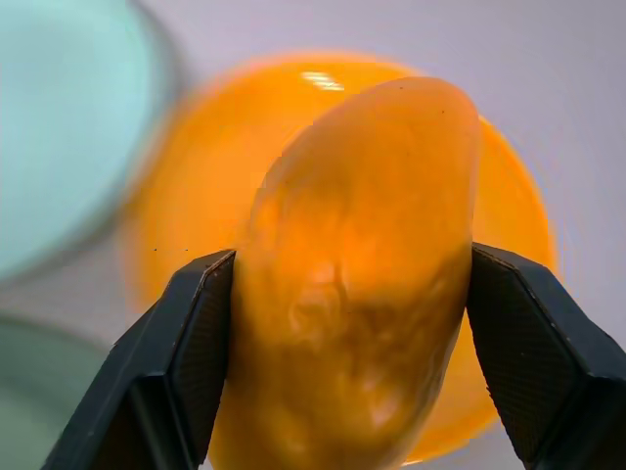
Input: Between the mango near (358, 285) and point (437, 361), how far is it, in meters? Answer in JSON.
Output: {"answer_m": 0.026}
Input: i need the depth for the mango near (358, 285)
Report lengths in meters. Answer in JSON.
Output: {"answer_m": 0.072}
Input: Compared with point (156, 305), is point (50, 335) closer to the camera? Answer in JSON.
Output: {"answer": false}
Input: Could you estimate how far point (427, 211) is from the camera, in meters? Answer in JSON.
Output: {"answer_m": 0.080}
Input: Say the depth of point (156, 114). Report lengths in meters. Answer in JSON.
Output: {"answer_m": 0.205}
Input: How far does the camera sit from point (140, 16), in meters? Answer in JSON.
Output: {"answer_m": 0.222}
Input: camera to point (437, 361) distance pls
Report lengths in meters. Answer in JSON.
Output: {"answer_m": 0.080}
